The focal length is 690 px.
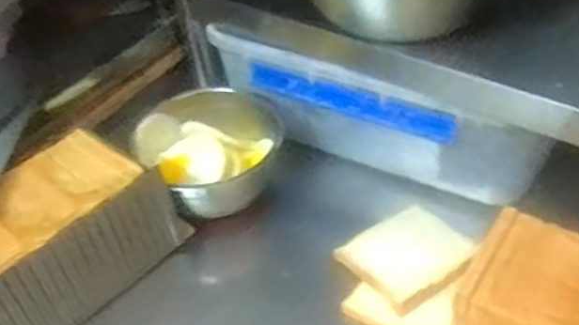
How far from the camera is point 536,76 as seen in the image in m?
0.704

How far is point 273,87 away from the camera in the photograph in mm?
831

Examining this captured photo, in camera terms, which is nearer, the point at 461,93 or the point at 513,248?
the point at 513,248

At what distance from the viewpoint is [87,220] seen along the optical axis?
2.188 feet

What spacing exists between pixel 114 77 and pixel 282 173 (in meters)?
0.240

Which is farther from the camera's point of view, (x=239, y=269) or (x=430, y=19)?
(x=239, y=269)

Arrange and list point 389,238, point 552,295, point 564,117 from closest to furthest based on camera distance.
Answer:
1. point 552,295
2. point 564,117
3. point 389,238

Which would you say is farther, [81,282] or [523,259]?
[81,282]

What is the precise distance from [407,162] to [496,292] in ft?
1.114

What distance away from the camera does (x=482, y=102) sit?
26.48 inches

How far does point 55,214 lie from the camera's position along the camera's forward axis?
0.672 metres

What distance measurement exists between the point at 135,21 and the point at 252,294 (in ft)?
1.572

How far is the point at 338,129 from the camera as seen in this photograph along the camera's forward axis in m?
0.861

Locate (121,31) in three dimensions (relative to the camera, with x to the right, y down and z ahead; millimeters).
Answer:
(-247, -194, 1054)

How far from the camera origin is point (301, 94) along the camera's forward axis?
0.792m

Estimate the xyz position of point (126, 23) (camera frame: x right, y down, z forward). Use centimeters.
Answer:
(-23.8, -20.3, 104.5)

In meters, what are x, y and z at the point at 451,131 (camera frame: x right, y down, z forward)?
(0.169, -0.033, 0.711)

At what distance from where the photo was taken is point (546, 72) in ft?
2.300

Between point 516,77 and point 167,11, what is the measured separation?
1.445 feet

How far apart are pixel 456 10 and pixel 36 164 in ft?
1.504

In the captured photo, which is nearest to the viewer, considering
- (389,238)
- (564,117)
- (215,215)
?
(564,117)

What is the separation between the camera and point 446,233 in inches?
28.83

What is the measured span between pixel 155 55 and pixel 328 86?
25.4 centimetres
